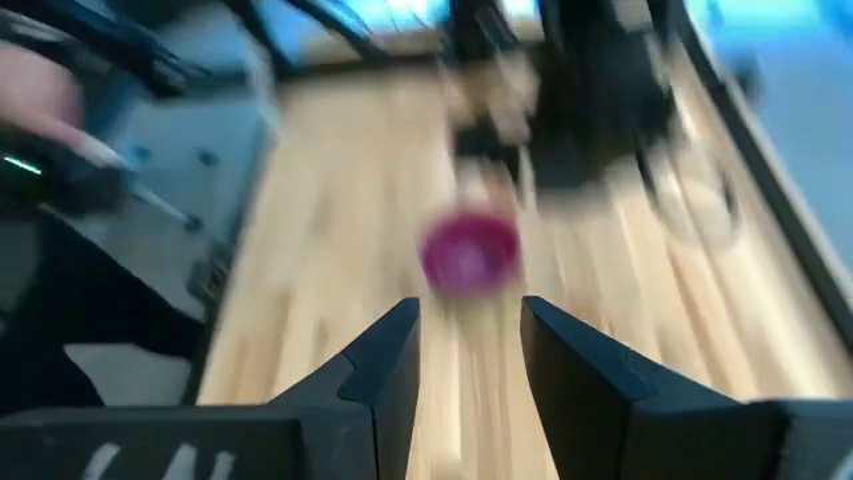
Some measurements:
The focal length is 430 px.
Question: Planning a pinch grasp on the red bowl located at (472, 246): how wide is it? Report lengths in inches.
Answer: 4.7 in

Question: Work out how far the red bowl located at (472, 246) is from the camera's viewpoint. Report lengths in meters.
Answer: 0.551 m

